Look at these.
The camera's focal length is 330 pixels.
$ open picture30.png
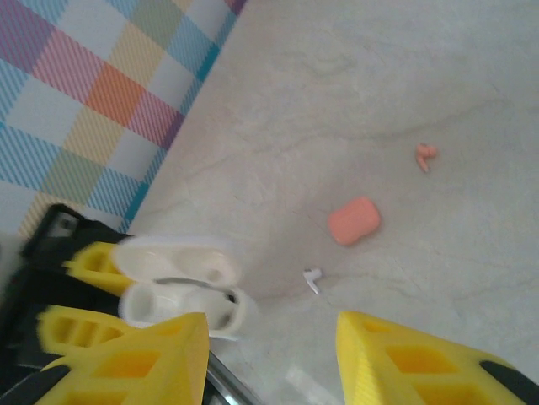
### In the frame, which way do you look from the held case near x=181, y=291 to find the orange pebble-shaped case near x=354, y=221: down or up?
Up.

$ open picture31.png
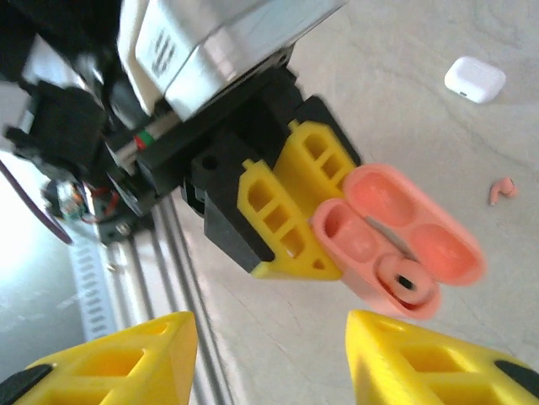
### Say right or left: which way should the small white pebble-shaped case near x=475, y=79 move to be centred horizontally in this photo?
Left.

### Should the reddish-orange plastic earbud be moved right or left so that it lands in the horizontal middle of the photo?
Left.

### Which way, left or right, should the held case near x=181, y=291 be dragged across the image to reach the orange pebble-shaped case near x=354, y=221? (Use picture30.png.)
Right.

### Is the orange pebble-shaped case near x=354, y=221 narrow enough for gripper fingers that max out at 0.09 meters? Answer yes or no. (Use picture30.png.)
Yes.

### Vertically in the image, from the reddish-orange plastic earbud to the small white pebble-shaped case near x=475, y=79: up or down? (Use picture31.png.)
Up.

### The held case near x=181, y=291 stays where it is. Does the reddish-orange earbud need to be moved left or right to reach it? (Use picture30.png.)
Left.

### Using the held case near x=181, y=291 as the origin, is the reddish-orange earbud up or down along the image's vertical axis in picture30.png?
Up.

